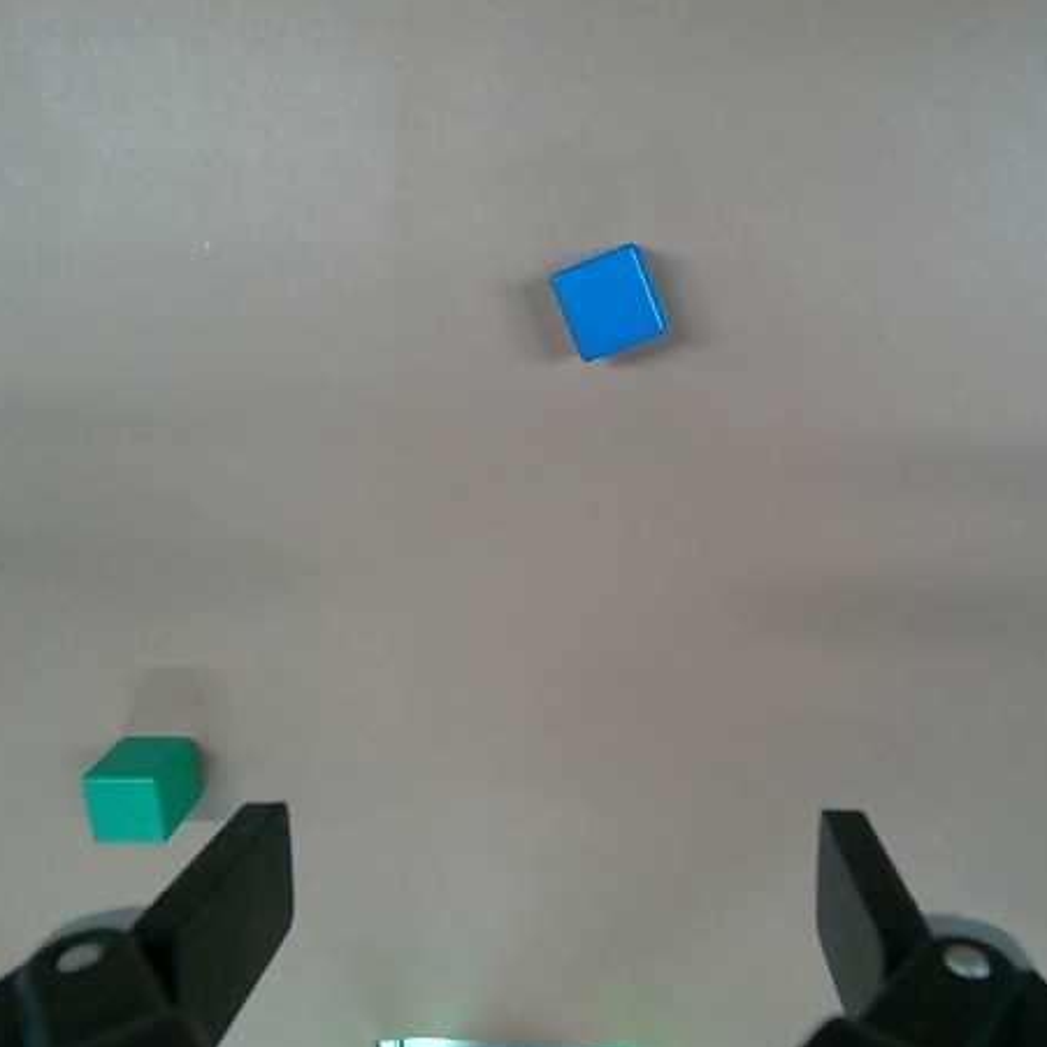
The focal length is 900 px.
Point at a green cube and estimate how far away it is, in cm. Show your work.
Position in the image: (140, 790)
Edges: (140, 739), (140, 841)
Size in pixels = 841 - 739 = 102 px
True size ≈ 6.5 cm
Depth = focal length × true size / size in pixels = 900 × 6.5 / 102 = 57.4 cm
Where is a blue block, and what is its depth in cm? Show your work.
Position in the image: (609, 302)
Edges: (592, 260), (626, 346)
Size in pixels = √((626 - 592)² + (346 - 260)²) = 92 px
True size ≈ 4.9 cm
Depth = focal length × true size / size in pixels = 900 × 4.9 / 92 = 47.9 cm
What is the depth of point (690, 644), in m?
0.586
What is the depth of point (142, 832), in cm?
57.7
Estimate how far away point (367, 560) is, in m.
0.572
